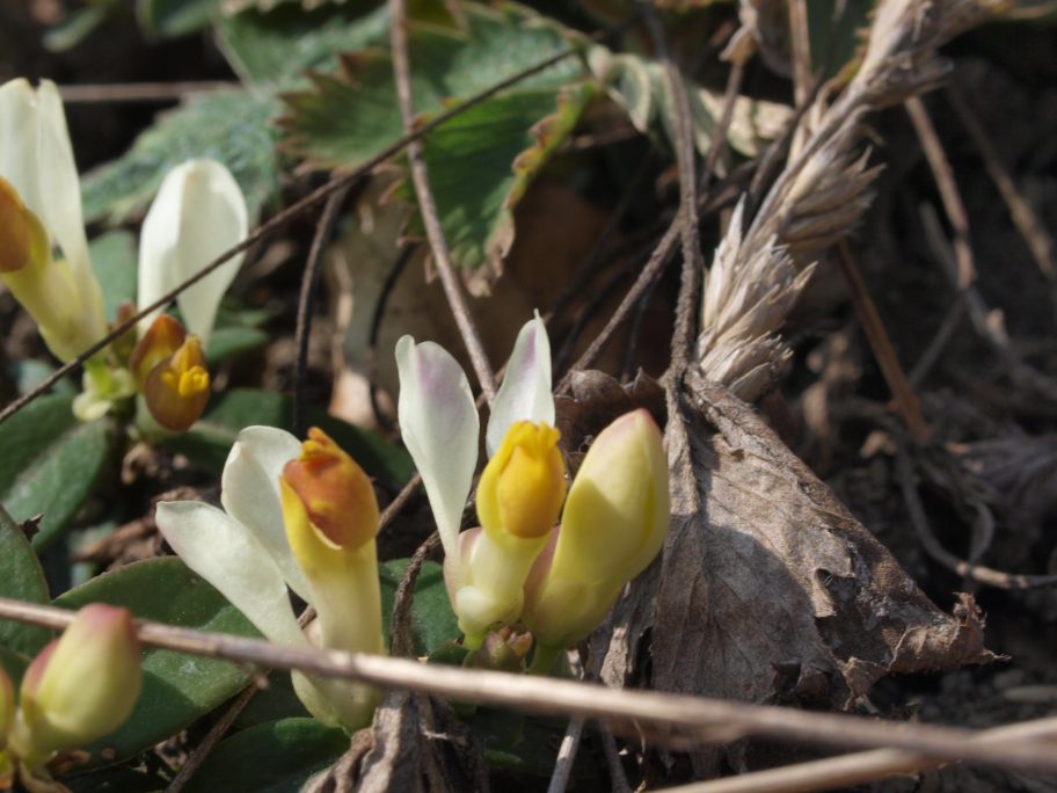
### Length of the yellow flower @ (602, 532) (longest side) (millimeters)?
12

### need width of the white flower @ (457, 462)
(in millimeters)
7

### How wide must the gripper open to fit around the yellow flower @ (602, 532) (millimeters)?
5

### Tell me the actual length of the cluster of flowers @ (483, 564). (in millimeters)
25

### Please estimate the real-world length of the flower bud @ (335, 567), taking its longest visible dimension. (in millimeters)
15

